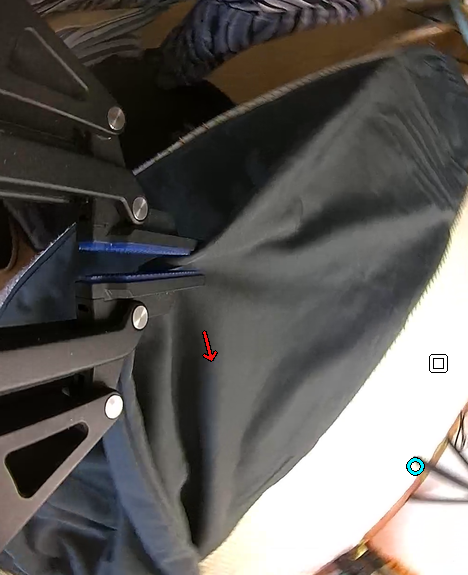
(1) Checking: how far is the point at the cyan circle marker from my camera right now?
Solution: 32.2 cm.
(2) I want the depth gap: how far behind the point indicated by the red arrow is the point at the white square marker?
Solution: 14.9 cm.
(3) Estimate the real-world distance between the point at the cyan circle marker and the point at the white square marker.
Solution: 18.5 cm.
